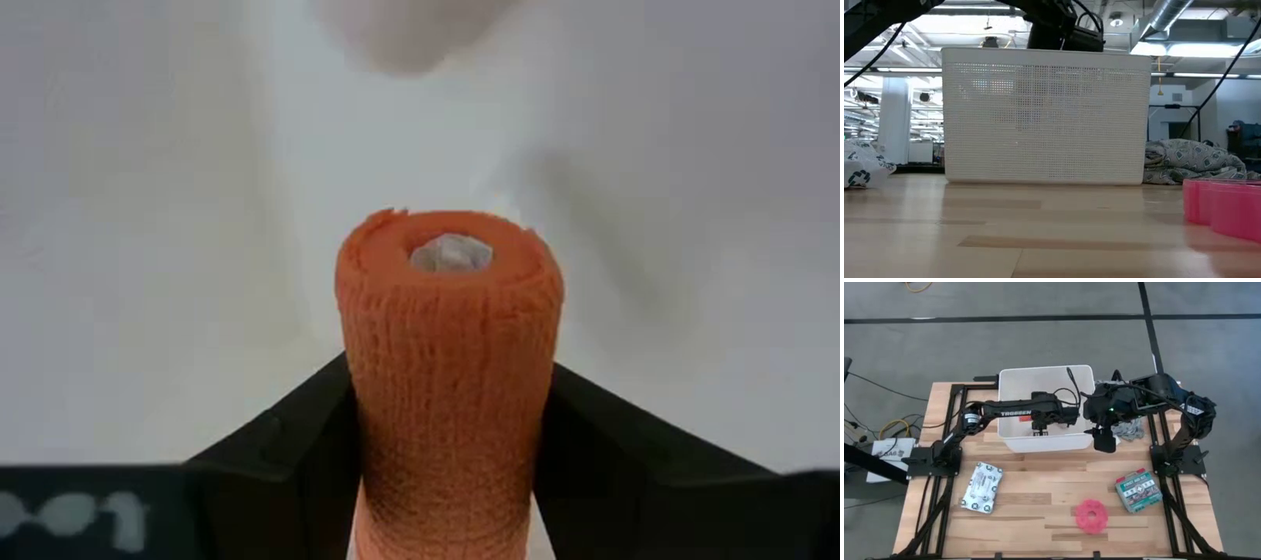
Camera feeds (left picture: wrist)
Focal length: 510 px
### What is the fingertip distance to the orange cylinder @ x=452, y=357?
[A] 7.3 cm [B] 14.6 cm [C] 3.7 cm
[C] 3.7 cm

